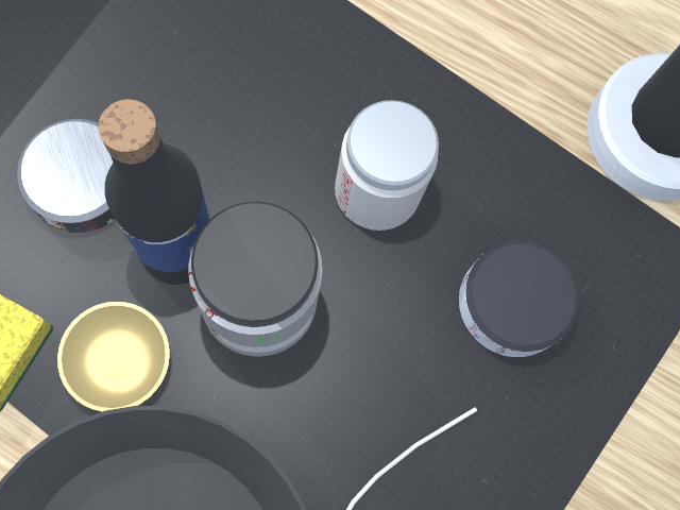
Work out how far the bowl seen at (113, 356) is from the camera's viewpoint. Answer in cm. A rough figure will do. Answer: 64 centimetres
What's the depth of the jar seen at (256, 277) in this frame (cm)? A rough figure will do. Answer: 55 centimetres
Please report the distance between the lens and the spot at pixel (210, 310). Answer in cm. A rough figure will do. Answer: 56 centimetres
